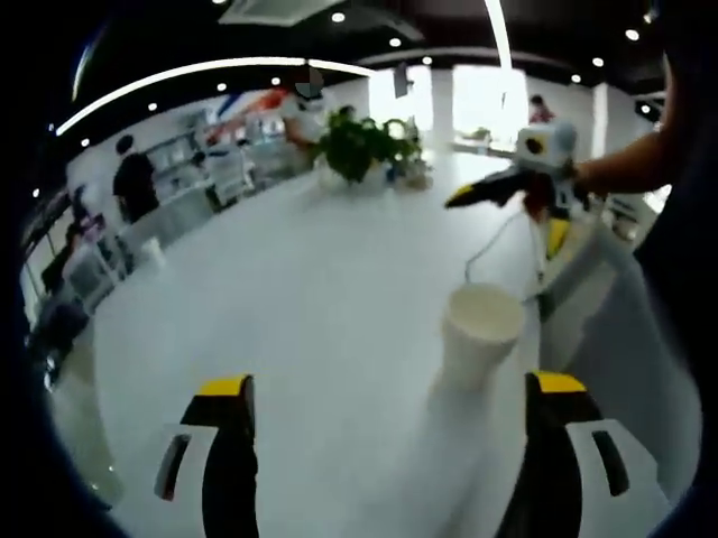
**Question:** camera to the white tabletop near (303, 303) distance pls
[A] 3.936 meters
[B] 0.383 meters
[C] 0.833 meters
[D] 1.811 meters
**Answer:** B

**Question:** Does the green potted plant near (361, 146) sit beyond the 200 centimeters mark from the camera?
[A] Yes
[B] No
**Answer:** B

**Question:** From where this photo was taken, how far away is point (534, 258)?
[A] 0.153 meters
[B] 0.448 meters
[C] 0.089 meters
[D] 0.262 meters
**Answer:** B

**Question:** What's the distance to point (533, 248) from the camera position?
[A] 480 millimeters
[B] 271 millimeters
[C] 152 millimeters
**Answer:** A

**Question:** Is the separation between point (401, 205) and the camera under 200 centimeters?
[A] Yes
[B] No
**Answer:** A

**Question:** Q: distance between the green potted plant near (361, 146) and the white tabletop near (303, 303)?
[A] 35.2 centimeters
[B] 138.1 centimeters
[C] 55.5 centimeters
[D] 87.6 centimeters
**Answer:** C

